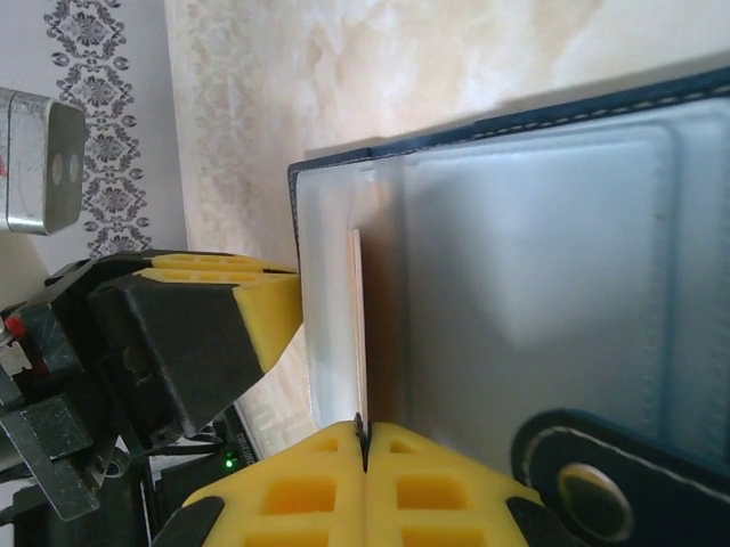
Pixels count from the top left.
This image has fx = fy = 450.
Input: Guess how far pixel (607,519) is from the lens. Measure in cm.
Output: 7.3cm
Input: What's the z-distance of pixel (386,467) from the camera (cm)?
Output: 7.2cm
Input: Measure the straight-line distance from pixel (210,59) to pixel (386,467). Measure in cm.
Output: 29.9cm
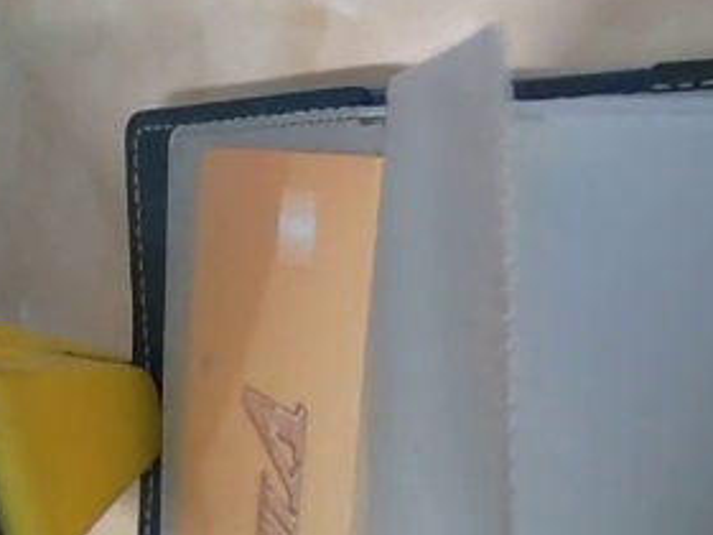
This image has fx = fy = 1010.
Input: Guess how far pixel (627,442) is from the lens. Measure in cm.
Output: 11.2cm
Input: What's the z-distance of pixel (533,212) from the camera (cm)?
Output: 12.4cm
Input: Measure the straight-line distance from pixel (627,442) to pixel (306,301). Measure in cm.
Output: 5.3cm
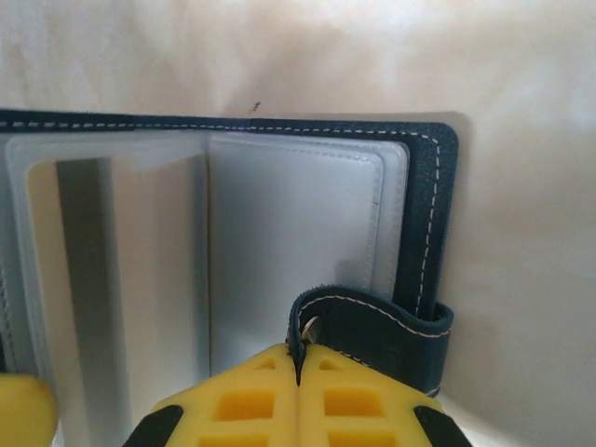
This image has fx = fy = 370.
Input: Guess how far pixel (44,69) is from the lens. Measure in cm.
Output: 17.0cm
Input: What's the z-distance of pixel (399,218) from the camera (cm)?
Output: 8.9cm
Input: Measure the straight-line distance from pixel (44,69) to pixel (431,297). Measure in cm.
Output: 19.5cm
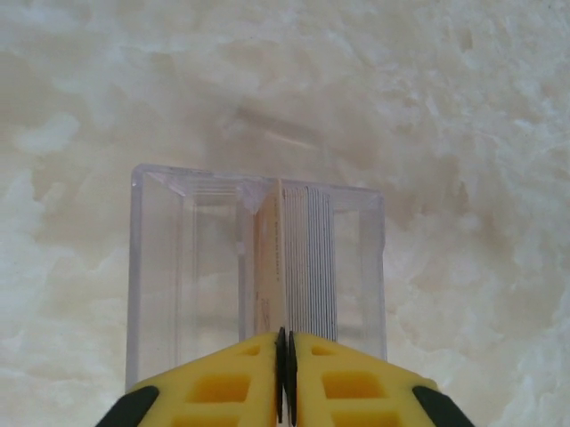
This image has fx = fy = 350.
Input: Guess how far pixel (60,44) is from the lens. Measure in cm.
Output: 16.1cm
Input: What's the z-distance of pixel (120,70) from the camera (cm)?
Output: 16.9cm
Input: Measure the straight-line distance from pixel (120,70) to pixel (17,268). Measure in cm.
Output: 10.1cm
